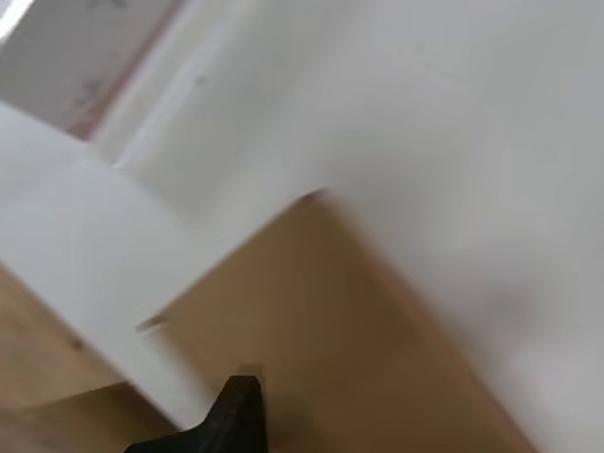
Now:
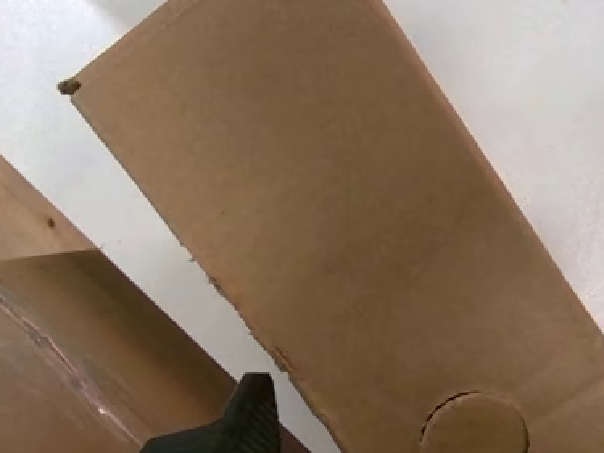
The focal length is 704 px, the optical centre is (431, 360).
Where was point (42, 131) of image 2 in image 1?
[88, 287]
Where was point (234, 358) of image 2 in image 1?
out of view
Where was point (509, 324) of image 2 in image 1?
out of view
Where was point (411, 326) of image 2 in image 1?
out of view
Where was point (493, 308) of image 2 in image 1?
out of view
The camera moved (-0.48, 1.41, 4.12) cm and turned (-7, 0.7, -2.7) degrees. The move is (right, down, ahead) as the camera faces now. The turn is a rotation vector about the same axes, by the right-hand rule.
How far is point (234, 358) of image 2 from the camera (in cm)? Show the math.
In image 1: out of view, so can't triangulate
Depth ≈ 36.9 cm
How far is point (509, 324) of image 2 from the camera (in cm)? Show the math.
In image 1: out of view, so can't triangulate
Depth ≈ 12.8 cm
